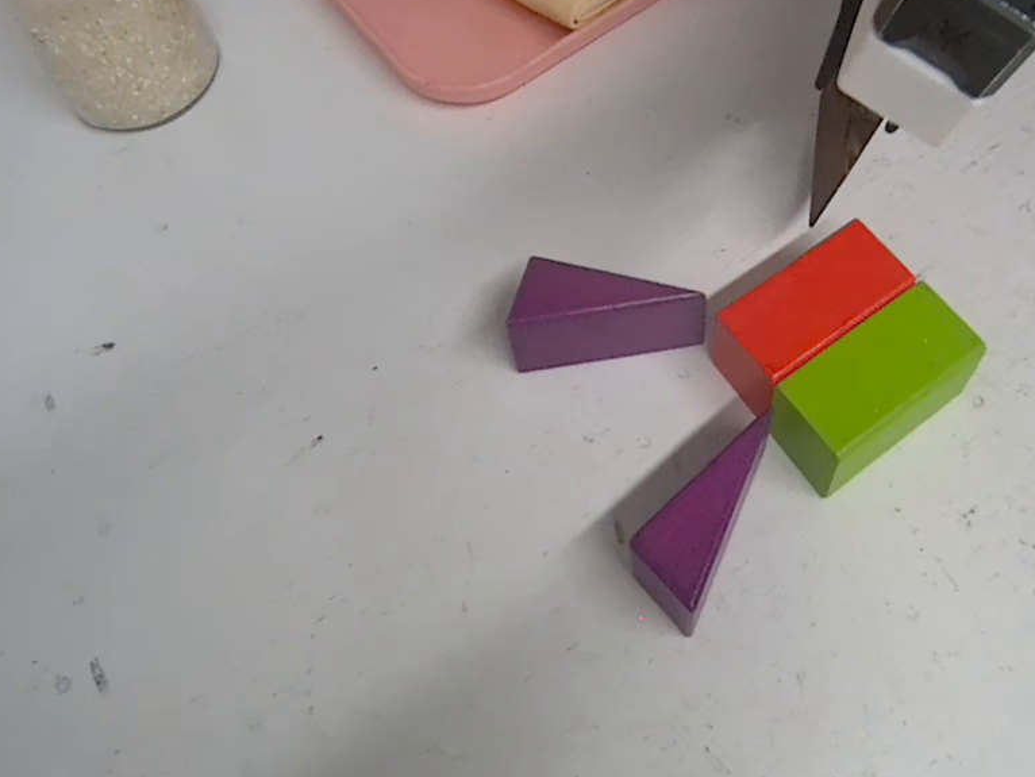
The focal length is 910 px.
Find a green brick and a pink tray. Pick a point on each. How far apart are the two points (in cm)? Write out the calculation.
Green brick: at (895, 369), depth ≈ 27.5 cm
Pink tray: at (462, 37), depth ≈ 37.6 cm
Offset across the image ≈ 20.1 cm
Depth offset = 37.6 - 27.5 = 10.1 cm
Total distance = √(offset across the image² + depth offset²) = √(20.1² + 10.1²) = 22.5 cm
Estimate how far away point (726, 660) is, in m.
0.27
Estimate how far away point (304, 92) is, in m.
0.37
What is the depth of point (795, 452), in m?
0.29
